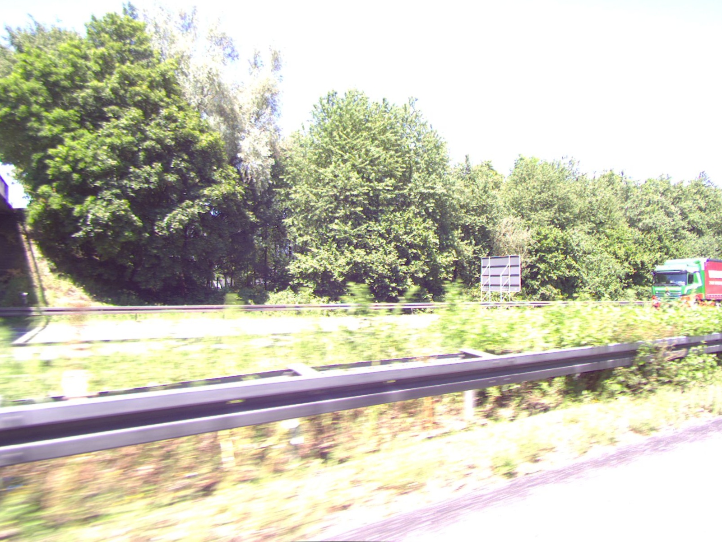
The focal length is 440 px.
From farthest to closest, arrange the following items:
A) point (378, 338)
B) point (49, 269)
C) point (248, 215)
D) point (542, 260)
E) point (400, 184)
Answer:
1. point (542, 260)
2. point (400, 184)
3. point (248, 215)
4. point (49, 269)
5. point (378, 338)

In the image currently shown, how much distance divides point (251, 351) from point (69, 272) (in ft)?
88.0

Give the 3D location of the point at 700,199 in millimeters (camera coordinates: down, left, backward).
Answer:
(-9631, -47870, -65060)

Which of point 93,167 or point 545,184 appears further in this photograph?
point 545,184

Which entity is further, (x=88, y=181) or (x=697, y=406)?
(x=88, y=181)

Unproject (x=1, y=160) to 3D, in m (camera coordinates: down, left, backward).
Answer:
(-6.88, 23.30, -27.85)

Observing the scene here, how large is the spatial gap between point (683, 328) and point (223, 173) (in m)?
26.4

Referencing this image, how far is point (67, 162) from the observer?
22325 millimetres

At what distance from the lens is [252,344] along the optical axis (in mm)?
3880

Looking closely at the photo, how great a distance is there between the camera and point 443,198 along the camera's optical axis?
125 ft

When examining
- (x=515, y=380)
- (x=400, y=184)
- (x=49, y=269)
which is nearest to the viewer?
(x=515, y=380)

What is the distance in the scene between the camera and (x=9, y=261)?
2418 centimetres

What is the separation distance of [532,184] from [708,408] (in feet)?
150

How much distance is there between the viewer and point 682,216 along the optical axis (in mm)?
63505

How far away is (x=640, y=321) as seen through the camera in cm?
650

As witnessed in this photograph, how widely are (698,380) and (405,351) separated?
459 cm

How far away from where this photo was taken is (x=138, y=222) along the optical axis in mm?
24217

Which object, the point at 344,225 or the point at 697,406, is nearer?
the point at 697,406

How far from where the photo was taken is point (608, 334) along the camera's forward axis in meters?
5.50

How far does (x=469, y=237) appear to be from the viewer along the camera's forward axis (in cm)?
4330

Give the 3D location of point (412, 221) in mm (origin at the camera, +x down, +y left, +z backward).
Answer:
(-3730, -3988, -35085)

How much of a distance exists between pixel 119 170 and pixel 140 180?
127cm

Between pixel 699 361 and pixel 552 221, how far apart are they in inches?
1777
